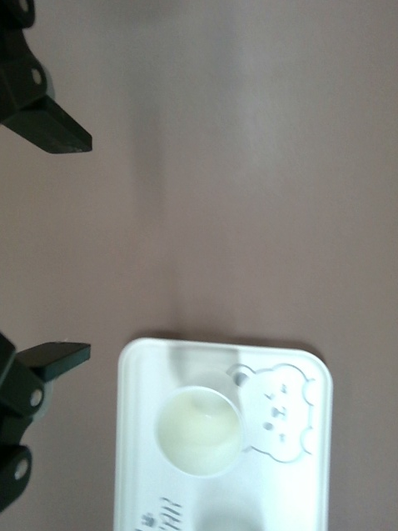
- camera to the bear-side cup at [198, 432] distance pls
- 34.7 centimeters
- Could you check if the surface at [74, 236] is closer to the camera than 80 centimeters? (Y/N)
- Y
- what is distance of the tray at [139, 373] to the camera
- 35.8 centimeters
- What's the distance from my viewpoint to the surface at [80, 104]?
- 37.8 centimeters
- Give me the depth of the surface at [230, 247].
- 34.6 centimeters
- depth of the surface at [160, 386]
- 35.5 centimeters
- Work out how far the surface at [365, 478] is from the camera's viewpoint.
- 32.1 centimeters
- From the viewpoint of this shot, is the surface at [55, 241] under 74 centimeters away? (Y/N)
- Y
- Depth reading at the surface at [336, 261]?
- 32.8 centimeters
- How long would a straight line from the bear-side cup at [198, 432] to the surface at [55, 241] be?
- 27.1 centimeters
